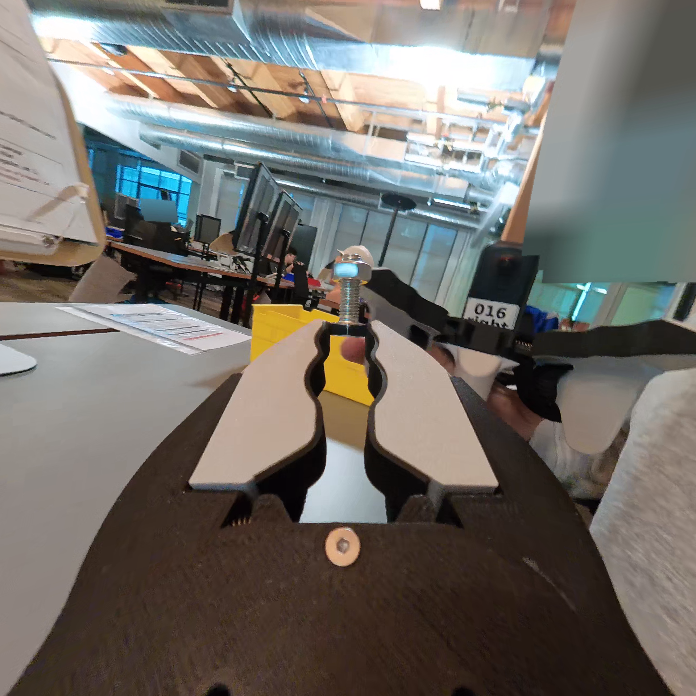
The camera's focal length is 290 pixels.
**Question:** From this vantage point, how far off is the upright bolt near column 348, row 301, in centimetres? Round it. Format: JSON
**Answer:** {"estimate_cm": 13}

**Question:** Using depth, how far is the upright bolt near column 348, row 301 from the table near column 94, row 395, in centimetres? Round it. Format: JSON
**Answer:** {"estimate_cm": 32}

**Question:** Please report the distance between the lens and pixel column 443, row 111. In centimetres, please. Round it. Format: JSON
**Answer:** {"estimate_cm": 374}

**Question:** which one is more distant the table near column 94, row 395 or the nut near column 352, row 269
Format: JSON
**Answer:** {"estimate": "table"}

**Question:** Which one is more distant from the lens: pixel column 410, row 494 or pixel column 553, row 16? Format: JSON
**Answer:** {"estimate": "pixel column 553, row 16"}

**Question:** checking depth order, pixel column 21, row 140 or pixel column 435, row 38 nearer the camera? Format: JSON
**Answer:** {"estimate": "pixel column 21, row 140"}

**Question:** Next: depth of pixel column 241, row 49 minus depth of pixel column 368, row 396. In centimetres, please. Round it. Format: JSON
**Answer:** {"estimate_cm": 209}

